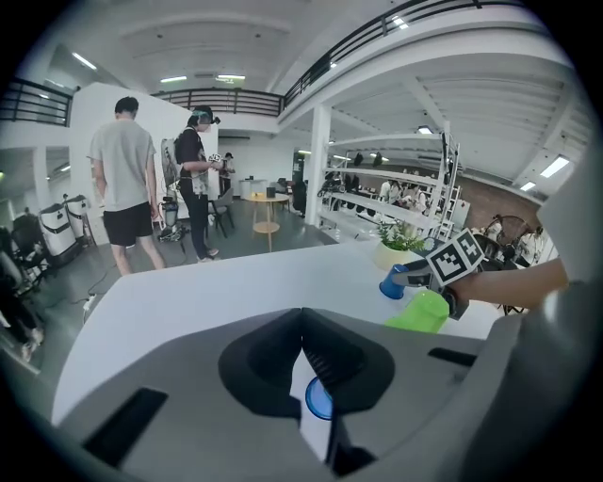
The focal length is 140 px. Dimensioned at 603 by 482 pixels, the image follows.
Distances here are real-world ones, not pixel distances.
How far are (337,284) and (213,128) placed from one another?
362.5 cm

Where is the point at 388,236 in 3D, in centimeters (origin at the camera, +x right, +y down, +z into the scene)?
(31.4, 0.1, 45.8)

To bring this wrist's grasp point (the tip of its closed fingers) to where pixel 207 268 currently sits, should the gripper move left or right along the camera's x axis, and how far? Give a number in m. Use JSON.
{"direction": "left", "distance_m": 0.289}

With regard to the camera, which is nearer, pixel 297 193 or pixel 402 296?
pixel 402 296

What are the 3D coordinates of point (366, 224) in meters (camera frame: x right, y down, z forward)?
(1.202, -0.217, 2.421)

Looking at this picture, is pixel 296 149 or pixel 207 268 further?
pixel 296 149

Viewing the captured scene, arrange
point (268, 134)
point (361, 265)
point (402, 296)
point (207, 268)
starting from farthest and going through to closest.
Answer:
point (268, 134), point (361, 265), point (207, 268), point (402, 296)

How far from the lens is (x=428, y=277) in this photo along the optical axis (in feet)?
0.781

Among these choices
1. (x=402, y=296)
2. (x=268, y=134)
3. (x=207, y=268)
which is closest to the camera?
(x=402, y=296)

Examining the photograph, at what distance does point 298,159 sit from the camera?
5.812 metres

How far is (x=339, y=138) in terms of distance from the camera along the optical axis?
16.035 ft

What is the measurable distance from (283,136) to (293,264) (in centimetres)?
634.4

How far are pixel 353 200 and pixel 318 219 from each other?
1145 mm

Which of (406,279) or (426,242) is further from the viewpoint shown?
(426,242)

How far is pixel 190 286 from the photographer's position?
0.316 metres

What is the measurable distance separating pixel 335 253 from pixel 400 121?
13.727ft

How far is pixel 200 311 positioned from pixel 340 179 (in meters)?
2.913

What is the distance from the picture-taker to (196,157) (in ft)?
3.347

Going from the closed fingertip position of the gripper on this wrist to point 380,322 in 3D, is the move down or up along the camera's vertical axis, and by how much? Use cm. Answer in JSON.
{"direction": "down", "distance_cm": 13.9}

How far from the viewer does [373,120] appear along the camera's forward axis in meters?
2.895

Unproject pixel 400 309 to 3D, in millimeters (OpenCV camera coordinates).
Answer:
(257, 185, 297)

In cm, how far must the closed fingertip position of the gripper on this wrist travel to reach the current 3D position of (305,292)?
25.4

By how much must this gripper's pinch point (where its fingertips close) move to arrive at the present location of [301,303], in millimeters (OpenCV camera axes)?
(-3, 103, 205)

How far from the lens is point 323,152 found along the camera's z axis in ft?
8.232

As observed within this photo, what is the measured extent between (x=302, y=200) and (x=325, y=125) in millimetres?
2099

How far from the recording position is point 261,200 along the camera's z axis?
1.623 meters

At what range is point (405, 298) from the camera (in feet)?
1.070
